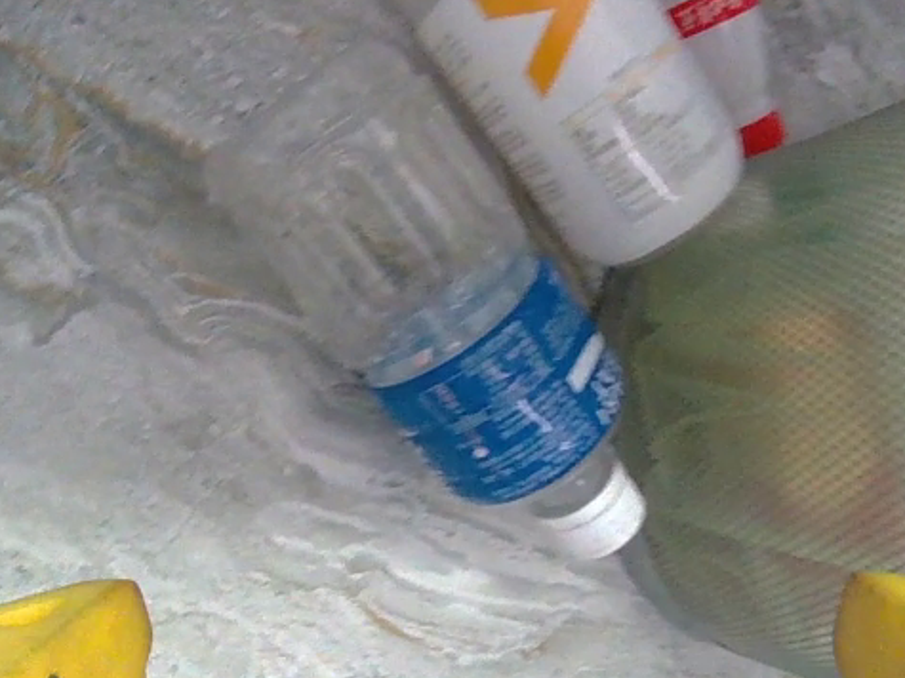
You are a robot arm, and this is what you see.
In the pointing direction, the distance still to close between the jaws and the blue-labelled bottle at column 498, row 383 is 9.7 cm.
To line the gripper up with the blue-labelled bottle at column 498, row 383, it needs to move 0.3 cm to the right.
